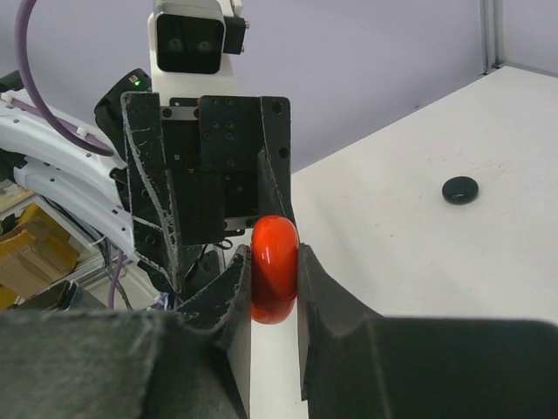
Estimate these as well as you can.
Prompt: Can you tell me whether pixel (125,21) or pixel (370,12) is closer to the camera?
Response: pixel (125,21)

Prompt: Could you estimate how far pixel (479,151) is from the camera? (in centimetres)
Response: approximately 56.5 centimetres

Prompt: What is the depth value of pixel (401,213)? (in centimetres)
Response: approximately 53.4 centimetres

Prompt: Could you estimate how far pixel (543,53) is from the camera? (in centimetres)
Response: approximately 66.0 centimetres

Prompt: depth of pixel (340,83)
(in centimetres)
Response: approximately 75.4 centimetres

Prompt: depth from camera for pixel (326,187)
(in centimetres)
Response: approximately 66.5 centimetres

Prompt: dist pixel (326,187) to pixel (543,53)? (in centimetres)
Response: approximately 50.1 centimetres

